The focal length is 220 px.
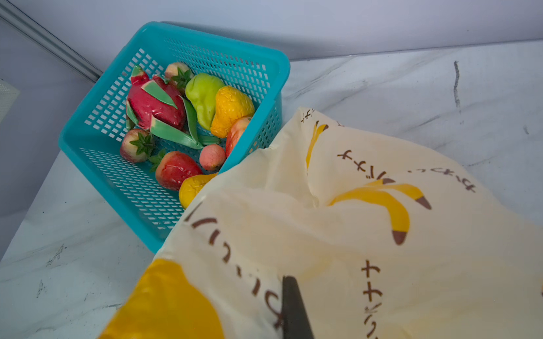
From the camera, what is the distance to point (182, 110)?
15.26 inches

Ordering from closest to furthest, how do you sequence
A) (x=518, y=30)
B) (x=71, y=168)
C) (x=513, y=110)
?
1. (x=513, y=110)
2. (x=518, y=30)
3. (x=71, y=168)

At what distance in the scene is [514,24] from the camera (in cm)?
27.5

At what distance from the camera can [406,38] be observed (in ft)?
1.08

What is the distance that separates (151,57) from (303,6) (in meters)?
0.31

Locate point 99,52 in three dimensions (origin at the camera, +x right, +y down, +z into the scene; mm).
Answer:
(-435, -280, 567)

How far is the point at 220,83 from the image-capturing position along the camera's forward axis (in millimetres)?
373

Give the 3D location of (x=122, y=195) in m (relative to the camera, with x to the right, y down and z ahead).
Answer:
(-0.196, 0.032, 0.299)

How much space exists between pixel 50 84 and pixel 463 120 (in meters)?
0.88

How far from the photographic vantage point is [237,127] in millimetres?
325

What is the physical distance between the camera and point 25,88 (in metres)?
0.54

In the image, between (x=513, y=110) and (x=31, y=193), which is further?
(x=31, y=193)

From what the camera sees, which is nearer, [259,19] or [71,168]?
[259,19]

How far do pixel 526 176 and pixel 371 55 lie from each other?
24.5 centimetres

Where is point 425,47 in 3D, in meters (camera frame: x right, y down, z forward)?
(0.244, -0.181, 0.334)

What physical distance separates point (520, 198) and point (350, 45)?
296 mm

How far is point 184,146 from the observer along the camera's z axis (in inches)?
16.50

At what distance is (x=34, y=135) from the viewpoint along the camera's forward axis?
1.836 feet

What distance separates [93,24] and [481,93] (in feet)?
2.36

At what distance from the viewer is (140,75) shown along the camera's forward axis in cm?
38.5

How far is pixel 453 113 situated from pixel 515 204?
4.60 inches

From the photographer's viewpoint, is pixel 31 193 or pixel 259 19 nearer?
pixel 259 19

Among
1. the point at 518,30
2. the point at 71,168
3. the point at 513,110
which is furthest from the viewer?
the point at 71,168
